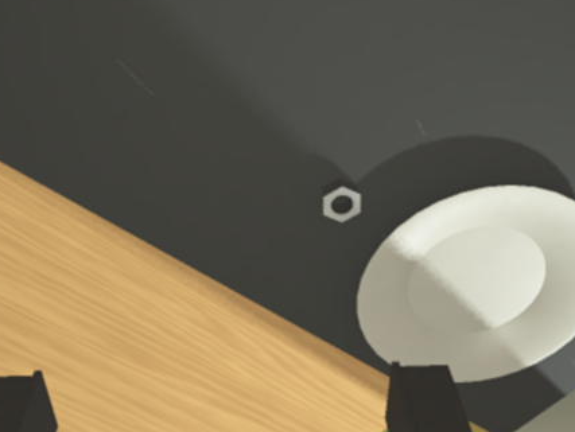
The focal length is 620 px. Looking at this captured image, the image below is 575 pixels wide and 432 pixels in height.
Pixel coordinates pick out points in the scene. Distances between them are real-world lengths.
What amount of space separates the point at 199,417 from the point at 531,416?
23.6cm

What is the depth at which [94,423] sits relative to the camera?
1.395 feet

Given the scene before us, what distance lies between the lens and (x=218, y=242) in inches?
13.77

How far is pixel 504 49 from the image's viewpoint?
0.300 metres

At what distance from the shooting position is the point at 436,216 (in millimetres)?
333

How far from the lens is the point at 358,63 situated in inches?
11.77

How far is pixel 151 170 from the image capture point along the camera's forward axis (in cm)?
32.2

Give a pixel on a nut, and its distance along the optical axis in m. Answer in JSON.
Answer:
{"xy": [344, 209], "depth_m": 0.337}

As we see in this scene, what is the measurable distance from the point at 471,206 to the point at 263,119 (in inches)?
4.75

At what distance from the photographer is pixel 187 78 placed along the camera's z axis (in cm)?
29.7

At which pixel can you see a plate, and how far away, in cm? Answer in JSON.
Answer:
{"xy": [485, 281], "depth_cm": 37.3}

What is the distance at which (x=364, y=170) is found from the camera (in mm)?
331

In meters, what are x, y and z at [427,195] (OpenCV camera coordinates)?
(0.077, -0.011, 0.342)

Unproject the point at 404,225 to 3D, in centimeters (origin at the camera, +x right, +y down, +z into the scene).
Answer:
(6.3, 0.5, 33.4)
